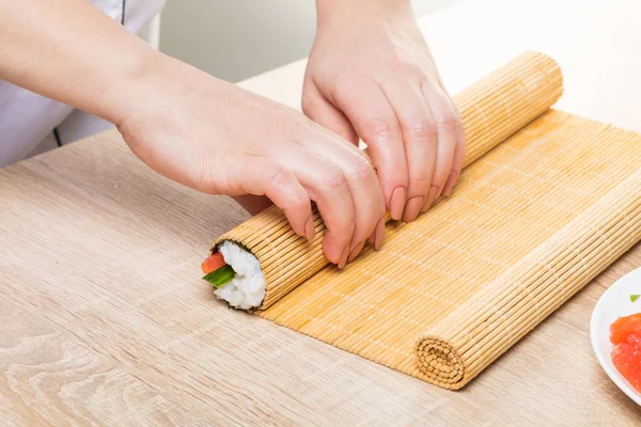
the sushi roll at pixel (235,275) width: 3.9 cm
